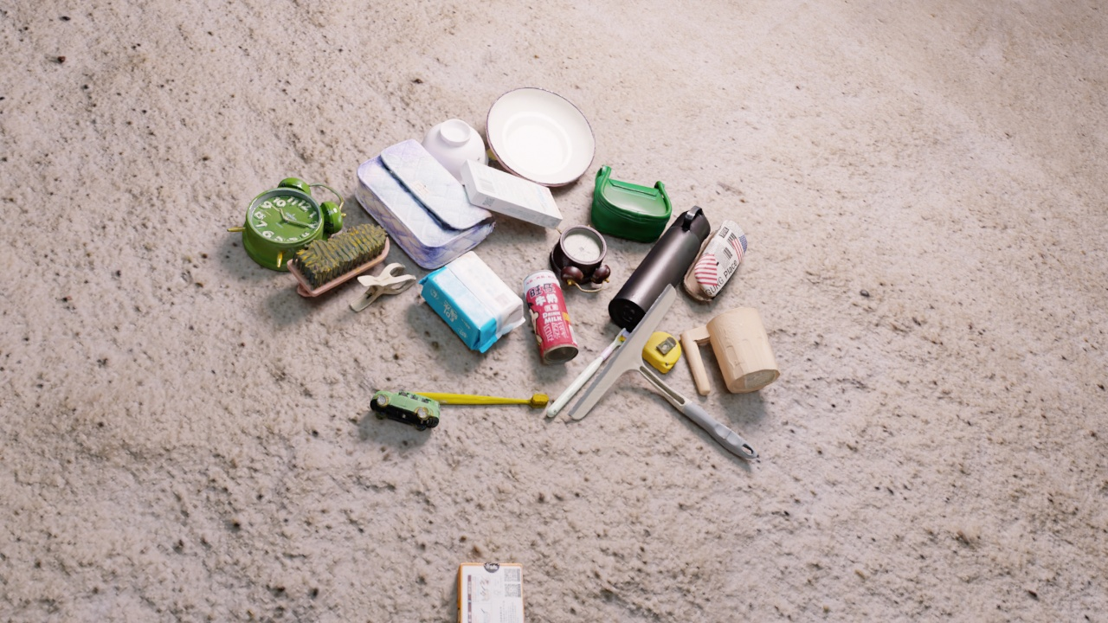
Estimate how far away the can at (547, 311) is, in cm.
114.5
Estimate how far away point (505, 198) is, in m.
1.21
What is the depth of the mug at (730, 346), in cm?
117.9
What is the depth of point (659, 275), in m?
1.20
